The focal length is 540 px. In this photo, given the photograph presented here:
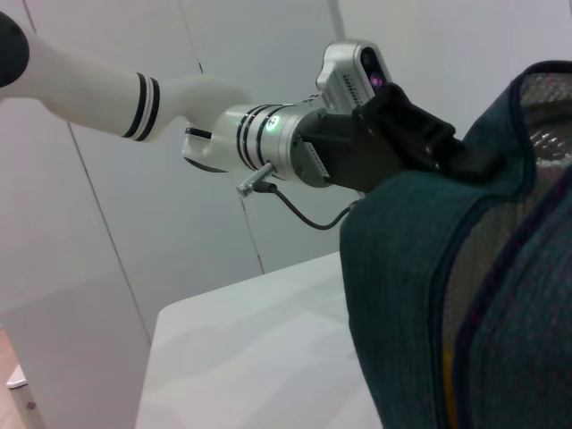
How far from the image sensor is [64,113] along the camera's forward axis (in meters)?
0.457

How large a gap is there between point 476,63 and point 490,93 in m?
0.052

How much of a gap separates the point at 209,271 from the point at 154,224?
193 mm

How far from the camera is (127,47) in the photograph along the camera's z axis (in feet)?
4.323

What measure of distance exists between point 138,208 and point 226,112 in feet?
3.103

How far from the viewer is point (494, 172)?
0.276 m

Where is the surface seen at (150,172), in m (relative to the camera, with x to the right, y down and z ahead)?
(-0.365, -0.112, 1.398)

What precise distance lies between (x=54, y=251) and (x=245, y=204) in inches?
20.03

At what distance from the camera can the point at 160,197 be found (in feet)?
4.638

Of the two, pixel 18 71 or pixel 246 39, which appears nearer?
pixel 18 71

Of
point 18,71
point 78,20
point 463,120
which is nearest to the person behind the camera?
point 18,71

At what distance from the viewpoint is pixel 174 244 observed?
4.742ft

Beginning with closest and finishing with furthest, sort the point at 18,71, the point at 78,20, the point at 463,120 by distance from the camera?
the point at 18,71 < the point at 463,120 < the point at 78,20

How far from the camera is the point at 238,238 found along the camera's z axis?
1455 mm

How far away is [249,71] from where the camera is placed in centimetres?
135.7

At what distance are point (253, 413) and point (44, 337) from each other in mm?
1203

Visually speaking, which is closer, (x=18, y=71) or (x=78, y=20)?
(x=18, y=71)

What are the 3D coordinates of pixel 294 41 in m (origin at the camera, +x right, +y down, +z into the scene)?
(0.006, -0.434, 1.349)

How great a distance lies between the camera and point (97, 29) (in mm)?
1300

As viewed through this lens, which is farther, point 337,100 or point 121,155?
point 121,155

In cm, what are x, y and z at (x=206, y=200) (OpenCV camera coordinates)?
(-22.5, -4.1, 142.6)

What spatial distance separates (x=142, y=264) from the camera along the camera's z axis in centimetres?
144.9

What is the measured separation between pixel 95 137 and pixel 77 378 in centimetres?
66.8
